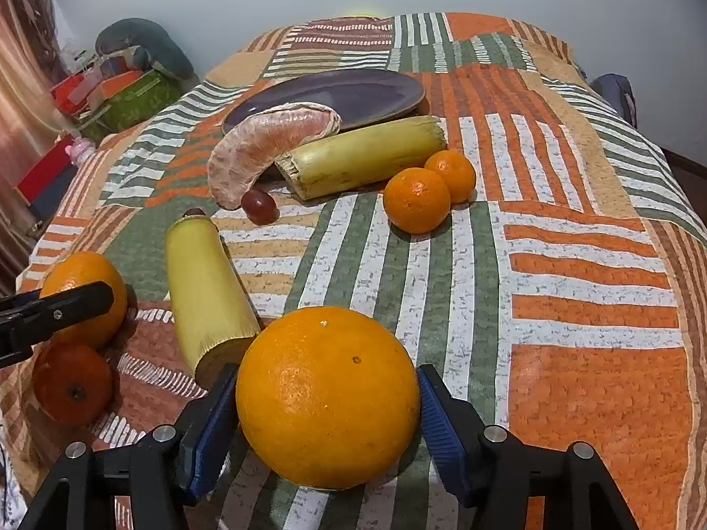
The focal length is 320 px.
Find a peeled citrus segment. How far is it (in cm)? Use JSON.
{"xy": [264, 146], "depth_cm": 19.7}
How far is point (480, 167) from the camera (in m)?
0.191
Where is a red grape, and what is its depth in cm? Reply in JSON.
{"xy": [260, 206], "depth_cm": 19.4}
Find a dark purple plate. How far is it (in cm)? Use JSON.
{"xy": [363, 94], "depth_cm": 27.4}
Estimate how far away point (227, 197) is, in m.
0.215
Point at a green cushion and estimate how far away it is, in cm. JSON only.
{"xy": [150, 47], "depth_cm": 103.2}
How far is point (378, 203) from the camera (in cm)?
19.1
